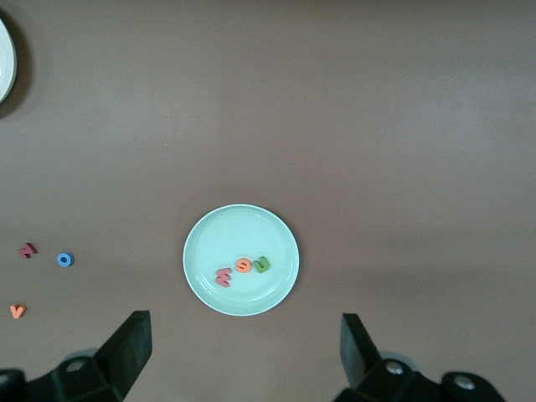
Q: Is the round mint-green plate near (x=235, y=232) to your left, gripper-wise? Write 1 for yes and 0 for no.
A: 1
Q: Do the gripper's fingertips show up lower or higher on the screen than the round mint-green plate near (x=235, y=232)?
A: Lower.
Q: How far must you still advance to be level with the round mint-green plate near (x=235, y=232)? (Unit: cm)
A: 40.2 centimeters.
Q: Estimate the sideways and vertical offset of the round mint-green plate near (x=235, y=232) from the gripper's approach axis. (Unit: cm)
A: Left 4.5 centimeters / down 3.9 centimeters.
